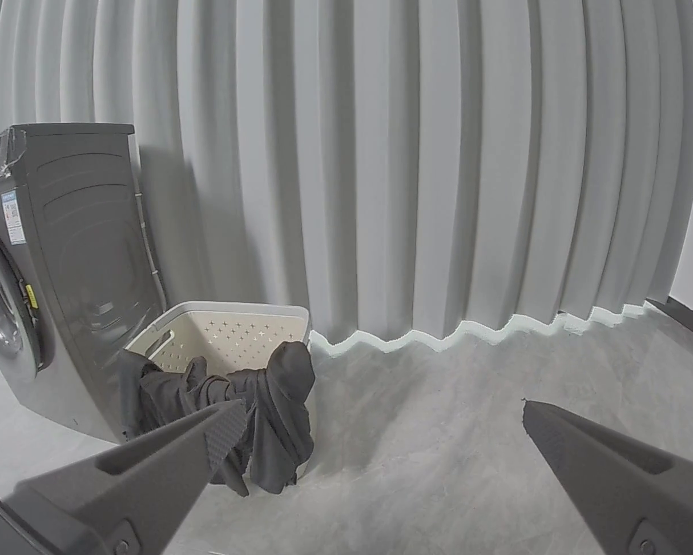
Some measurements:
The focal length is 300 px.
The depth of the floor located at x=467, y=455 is 66 centimeters.
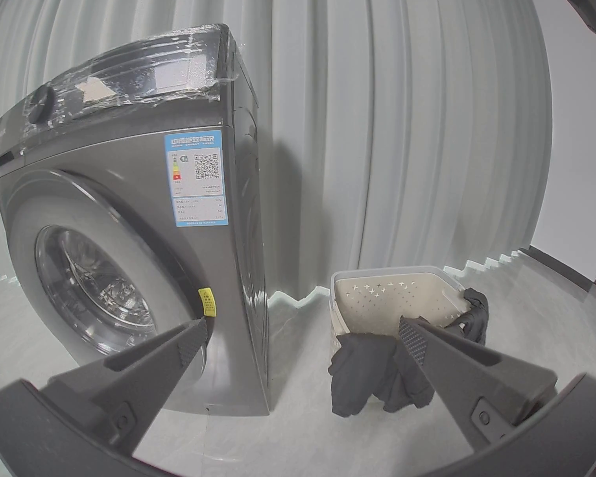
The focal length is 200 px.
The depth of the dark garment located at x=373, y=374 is 35 centimeters.
